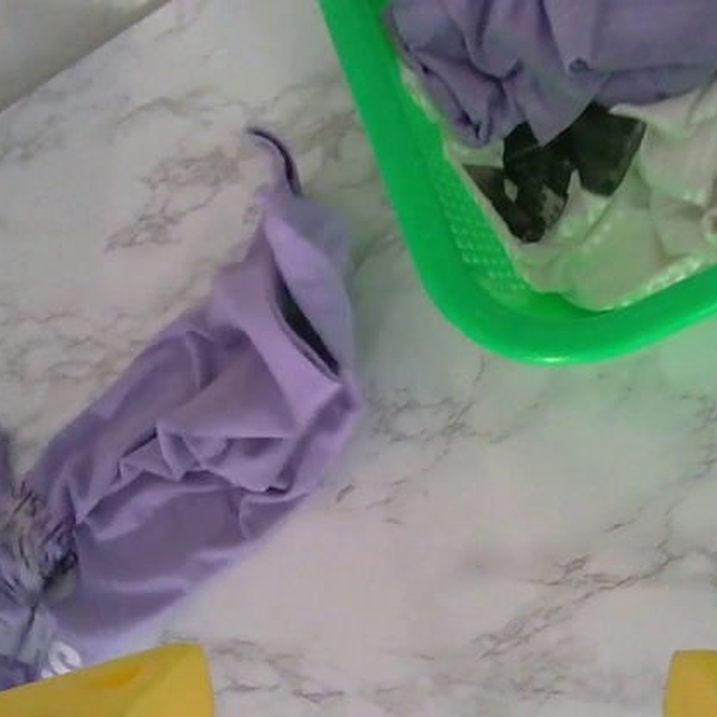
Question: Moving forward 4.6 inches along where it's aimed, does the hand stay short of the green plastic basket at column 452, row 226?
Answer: yes

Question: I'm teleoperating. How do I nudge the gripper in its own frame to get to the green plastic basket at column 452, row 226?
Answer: right: 0.2 inches; up: 1.0 inches; forward: 8.8 inches

